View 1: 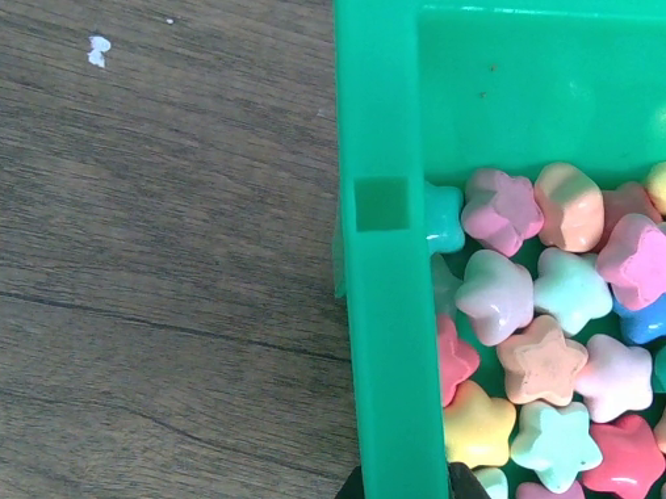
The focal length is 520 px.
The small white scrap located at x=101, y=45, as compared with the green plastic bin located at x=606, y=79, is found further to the left in the image.
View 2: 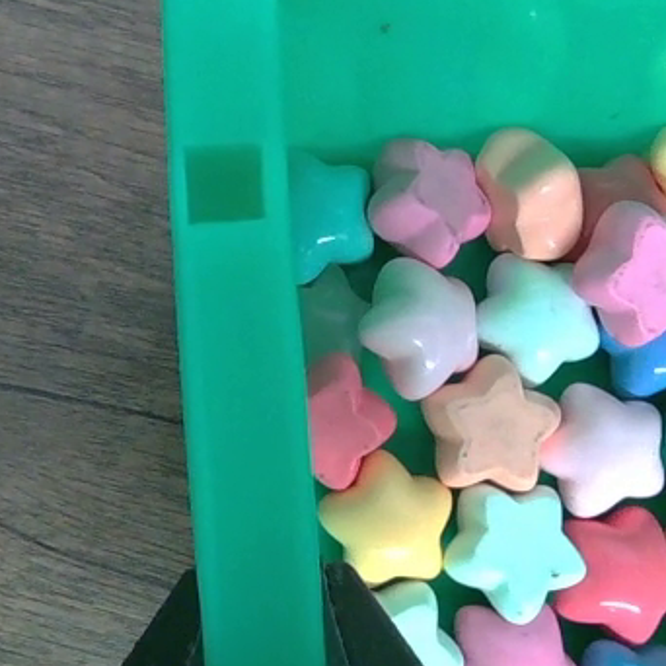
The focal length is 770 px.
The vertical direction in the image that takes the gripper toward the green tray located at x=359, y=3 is up.
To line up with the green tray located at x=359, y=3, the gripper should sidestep right.
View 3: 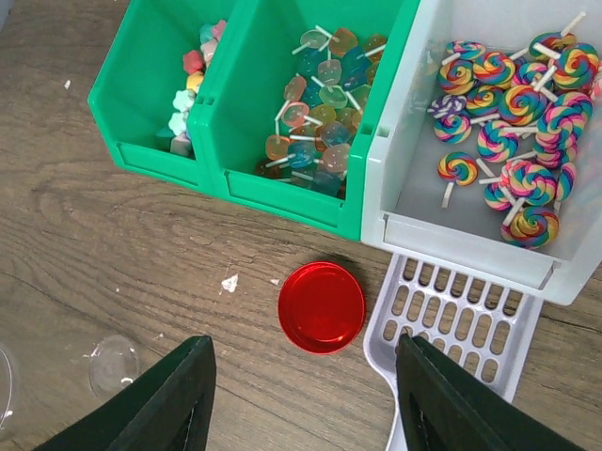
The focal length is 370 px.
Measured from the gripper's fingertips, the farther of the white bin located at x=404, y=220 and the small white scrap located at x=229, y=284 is the small white scrap.
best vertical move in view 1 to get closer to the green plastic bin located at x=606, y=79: up
